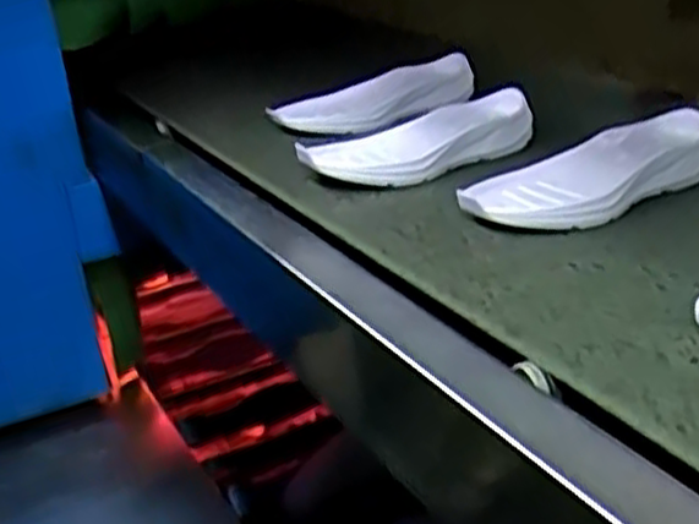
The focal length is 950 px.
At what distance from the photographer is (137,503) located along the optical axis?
1027 millimetres

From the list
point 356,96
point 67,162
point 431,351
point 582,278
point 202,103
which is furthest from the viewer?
point 202,103

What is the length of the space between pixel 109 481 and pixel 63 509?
0.06 m

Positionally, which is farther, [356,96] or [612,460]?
[356,96]

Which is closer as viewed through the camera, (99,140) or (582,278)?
(582,278)

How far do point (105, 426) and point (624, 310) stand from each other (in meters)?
0.73

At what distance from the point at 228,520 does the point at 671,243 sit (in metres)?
0.59

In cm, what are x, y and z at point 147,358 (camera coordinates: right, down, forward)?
(-28.4, 13.5, 133.2)

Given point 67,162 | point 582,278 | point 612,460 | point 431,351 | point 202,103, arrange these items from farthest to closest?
point 202,103, point 67,162, point 582,278, point 431,351, point 612,460

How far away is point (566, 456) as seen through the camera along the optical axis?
0.42 metres

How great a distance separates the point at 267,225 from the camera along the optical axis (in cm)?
71.1

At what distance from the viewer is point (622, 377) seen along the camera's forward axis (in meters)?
0.49

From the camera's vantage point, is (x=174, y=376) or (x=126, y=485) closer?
(x=126, y=485)

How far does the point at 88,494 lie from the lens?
1.03 m

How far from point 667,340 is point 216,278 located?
0.66 meters

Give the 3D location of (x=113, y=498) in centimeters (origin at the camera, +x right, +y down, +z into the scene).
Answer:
(-25.8, 25.8, 103.0)

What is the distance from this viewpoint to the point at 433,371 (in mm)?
510

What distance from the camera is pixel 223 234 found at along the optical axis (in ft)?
3.29

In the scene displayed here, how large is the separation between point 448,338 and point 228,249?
1.761ft

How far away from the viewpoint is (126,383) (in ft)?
3.96

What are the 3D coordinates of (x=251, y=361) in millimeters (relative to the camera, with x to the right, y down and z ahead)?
(-138, 141, 1335)

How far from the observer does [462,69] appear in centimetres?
100.3

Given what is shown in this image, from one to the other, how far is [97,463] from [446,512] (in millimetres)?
413
